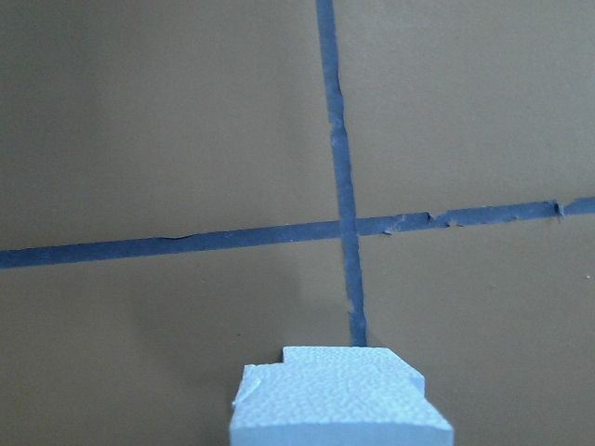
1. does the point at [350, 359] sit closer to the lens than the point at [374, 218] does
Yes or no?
yes
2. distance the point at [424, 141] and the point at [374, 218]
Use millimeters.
Straight line: 54 mm.
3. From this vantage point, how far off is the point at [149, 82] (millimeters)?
The point at [149, 82] sits about 243 mm away.
